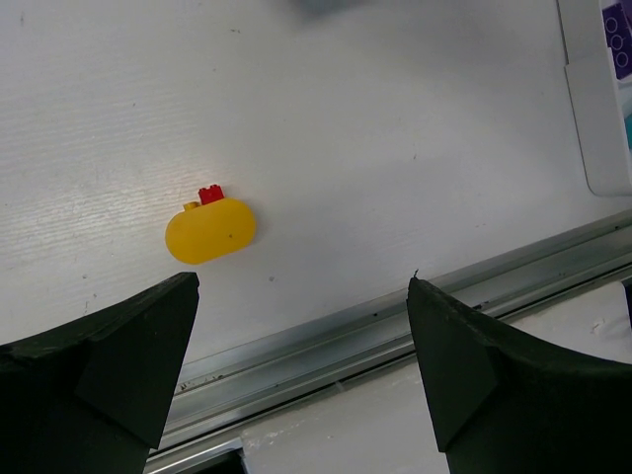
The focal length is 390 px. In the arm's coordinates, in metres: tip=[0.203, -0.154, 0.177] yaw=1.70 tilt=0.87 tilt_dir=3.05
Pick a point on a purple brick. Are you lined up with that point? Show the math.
Purple brick: at (615, 24)
Spot straight below the gripper: (256, 252)
Offset right in the picture ≈ 0.315 m
Offset up in the picture ≈ 0.203 m
Picture right, in the arm's axes = (cos(yaw), sin(yaw)) = (cos(1.70), sin(1.70)) = (-0.129, 0.992)
Picture up, in the arm's axes = (-sin(yaw), cos(yaw)) = (-0.992, -0.129)
Move = offset right · picture right + offset up · picture up = 0.315 · (-0.129, 0.992) + 0.203 · (-0.992, -0.129) = (-0.242, 0.286) m
Goal = tip + move = (0.203, -0.154) + (-0.242, 0.286) = (-0.039, 0.132) m
Distance to move = √((-0.242)² + 0.286²) = 0.375 m
Lined up (within 0.02 m)? 0.375 ≥ 0.02, so no
